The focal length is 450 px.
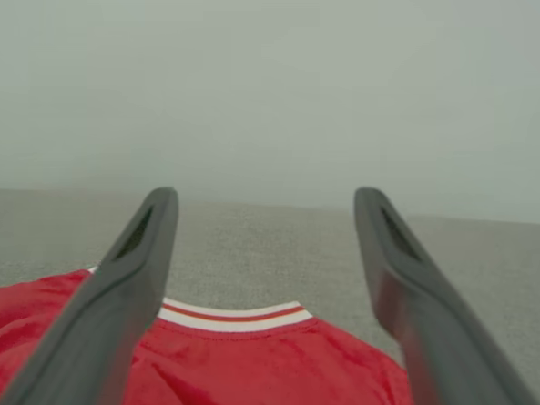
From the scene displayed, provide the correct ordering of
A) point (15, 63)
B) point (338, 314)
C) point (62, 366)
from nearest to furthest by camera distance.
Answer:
point (62, 366) → point (338, 314) → point (15, 63)

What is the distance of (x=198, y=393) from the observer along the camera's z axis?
0.23 meters

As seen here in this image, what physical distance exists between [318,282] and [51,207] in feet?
0.94

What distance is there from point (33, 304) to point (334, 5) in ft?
1.53

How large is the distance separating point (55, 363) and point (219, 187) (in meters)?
0.61

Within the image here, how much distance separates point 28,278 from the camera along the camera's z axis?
0.34 metres

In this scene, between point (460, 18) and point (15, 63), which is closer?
point (460, 18)

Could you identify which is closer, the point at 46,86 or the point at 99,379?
the point at 99,379

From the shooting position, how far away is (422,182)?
0.64 meters

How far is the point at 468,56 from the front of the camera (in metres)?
0.56

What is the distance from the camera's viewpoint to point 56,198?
0.47 meters

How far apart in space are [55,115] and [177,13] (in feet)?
0.81

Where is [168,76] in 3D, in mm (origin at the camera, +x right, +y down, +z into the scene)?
(-141, -176, 604)

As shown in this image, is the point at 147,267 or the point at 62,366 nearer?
the point at 62,366

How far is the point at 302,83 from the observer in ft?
1.94

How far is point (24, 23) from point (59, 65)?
0.07 metres

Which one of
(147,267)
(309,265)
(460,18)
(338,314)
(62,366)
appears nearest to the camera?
(62,366)

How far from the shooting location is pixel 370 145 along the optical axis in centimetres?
62.2

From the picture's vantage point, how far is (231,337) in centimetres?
28.4

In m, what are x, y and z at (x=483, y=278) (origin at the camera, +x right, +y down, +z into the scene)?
(0.174, 0.061, 0.367)

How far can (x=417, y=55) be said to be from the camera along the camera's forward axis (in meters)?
0.56

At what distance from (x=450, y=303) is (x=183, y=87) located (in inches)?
22.94

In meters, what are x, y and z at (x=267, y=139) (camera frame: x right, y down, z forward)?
(-0.004, -0.091, 0.632)
